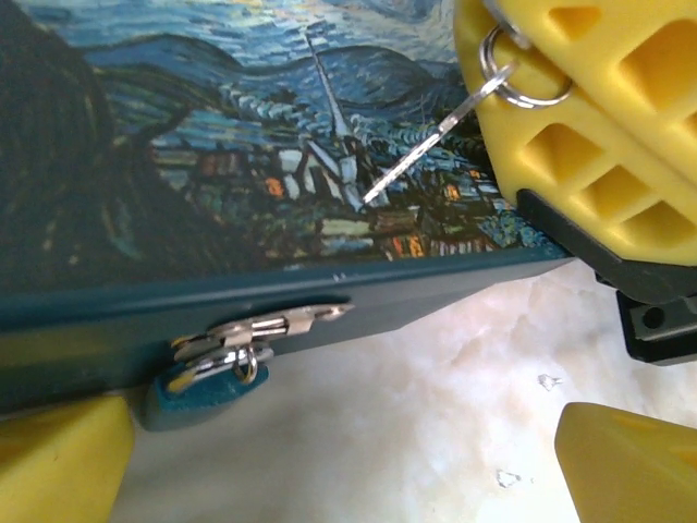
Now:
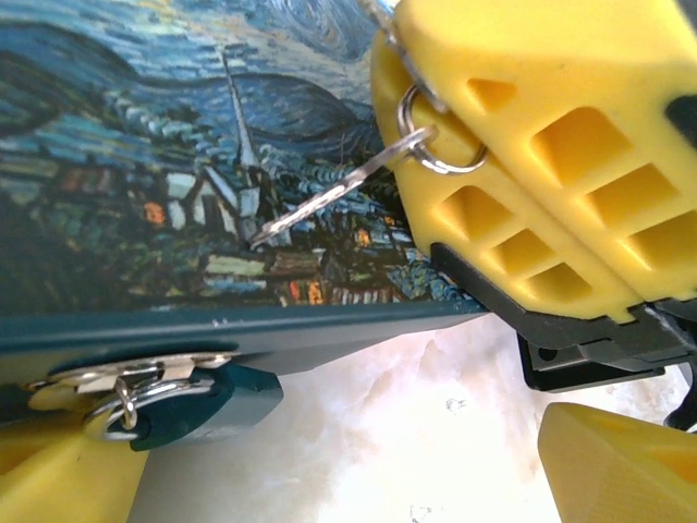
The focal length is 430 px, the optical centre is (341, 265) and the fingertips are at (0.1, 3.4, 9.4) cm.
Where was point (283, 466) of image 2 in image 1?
[372, 409]
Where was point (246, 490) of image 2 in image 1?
[338, 424]
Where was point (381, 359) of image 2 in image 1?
[470, 326]
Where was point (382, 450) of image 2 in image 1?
[470, 411]
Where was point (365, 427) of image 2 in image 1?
[451, 387]
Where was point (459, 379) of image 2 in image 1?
[553, 356]
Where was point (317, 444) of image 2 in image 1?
[404, 394]
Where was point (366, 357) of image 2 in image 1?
[454, 323]
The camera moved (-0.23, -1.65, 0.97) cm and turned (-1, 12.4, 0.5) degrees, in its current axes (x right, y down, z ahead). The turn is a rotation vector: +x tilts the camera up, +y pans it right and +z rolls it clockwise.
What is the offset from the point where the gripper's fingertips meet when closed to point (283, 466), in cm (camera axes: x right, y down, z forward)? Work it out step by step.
Same point in image 1: (372, 409)
Lens distortion: small
Corrected for the turn = (372, 409) rotated by (1, -12.4, -0.5) degrees = (280, 402)
Parallax in y = 402 - 466 = -64 px
Pixels from centre = 402 - 265 = 137 px
Depth = (focal length · move down - pixels from centre · move ahead) / parallax = (430 · (-1.65) - 137 · 0.97) / (-64) = (-709.5 - 132.89) / (-64) = -842.39 / (-64) = 13.2 cm
Right of the camera = (x - centre x) · depth / focal length = (283 - 341) · 13.2 / 430 = -1.8 cm
Down from the camera = (y - centre y) · depth / focal length = (466 - 265) · 13.2 / 430 = 6.2 cm
Offset = (right, down, depth) - fingertips = (-1.8, 6.2, 13.2) - (0.1, 3.4, 9.4) = (-1.9, 2.8, 3.8) cm
Between the fingers? no
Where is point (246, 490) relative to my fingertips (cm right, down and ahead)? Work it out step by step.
Same point in image 1: (338, 424)
Lens distortion: small
Corrected for the turn = (338, 424) rotated by (1, -12.4, -0.5) degrees = (245, 420)
Parallax in y = 420 - 490 = -70 px
Pixels from centre = 420 - 265 = 155 px
Depth = (focal length · move down - pixels from centre · move ahead) / parallax = (430 · (-1.65) - 155 · 0.97) / (-70) = (-709.5 - 150.35) / (-70) = -859.85 / (-70) = 12.3 cm
Right of the camera = (x - centre x) · depth / focal length = (246 - 341) · 12.3 / 430 = -2.7 cm
Down from the camera = (y - centre y) · depth / focal length = (490 - 265) · 12.3 / 430 = 6.4 cm
Offset = (right, down, depth) - fingertips = (-2.7, 6.4, 12.3) - (0.1, 3.4, 9.4) = (-2.8, 3.0, 2.9) cm
Between the fingers? no
